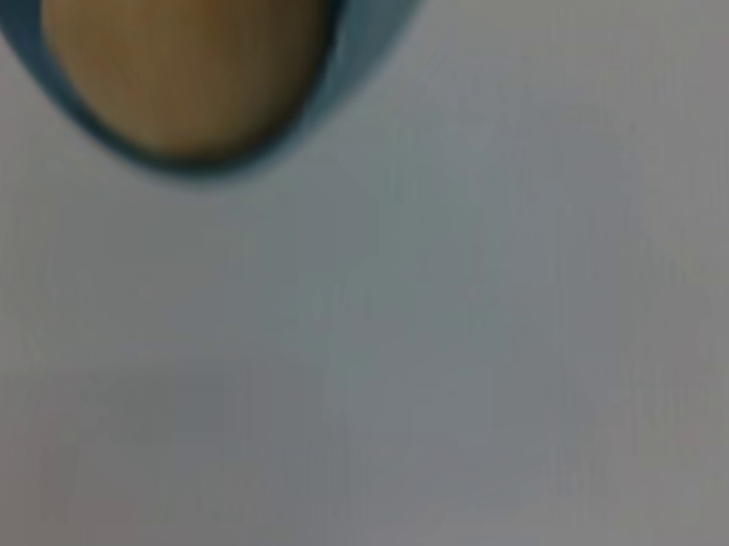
Question: depth of pixel (x=373, y=261)
(in cm)
Answer: 43.1 cm

Question: depth from camera for pixel (x=439, y=231)
(in cm)
Answer: 42.5 cm

Question: Length of the straight line joining pixel (x=439, y=231) and pixel (x=402, y=209), in cm?
Answer: 2.4 cm

Question: Give me the depth of pixel (x=486, y=193). (in cm)
Answer: 42.0 cm

